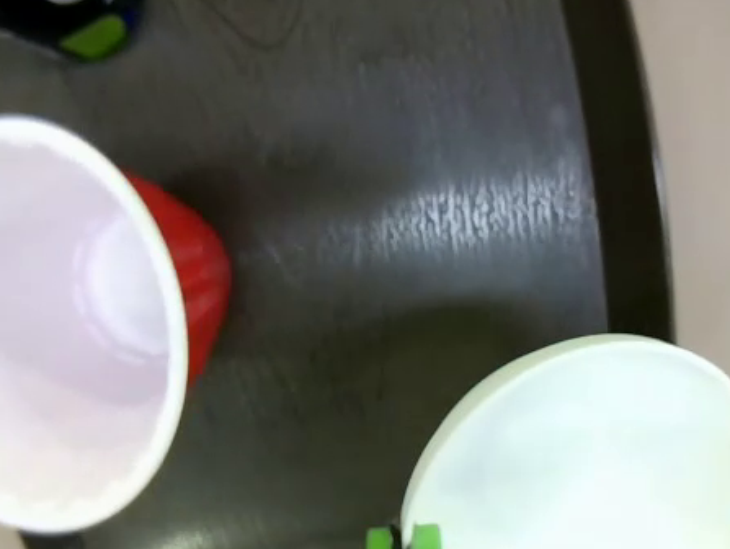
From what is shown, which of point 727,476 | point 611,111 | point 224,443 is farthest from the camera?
point 224,443

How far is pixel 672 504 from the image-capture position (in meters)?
0.145

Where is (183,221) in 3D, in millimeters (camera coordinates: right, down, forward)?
(-58, -18, 185)

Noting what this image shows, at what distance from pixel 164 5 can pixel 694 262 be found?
0.242m

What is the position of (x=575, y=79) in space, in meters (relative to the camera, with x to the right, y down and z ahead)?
(0.081, -0.078, 0.215)

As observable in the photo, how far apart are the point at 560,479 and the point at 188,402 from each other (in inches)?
5.89

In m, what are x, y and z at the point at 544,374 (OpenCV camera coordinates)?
(0.044, 0.024, 0.139)

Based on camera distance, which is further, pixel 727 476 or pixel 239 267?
pixel 239 267

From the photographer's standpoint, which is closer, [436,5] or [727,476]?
[727,476]

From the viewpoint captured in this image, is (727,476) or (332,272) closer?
(727,476)

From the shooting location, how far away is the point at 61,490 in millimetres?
132

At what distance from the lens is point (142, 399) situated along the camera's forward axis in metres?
0.192

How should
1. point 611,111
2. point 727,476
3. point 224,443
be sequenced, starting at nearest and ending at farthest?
point 727,476 < point 611,111 < point 224,443

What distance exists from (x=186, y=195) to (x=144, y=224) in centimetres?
11.2

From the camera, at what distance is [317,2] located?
0.212m

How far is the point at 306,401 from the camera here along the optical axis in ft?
0.755

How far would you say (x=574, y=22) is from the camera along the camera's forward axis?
211 mm

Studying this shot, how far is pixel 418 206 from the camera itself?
0.725 feet

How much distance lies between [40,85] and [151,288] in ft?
0.331

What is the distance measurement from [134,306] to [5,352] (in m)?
0.062

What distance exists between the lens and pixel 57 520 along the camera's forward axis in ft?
0.401

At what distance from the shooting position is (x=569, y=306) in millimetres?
225

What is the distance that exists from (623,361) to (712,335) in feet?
0.423
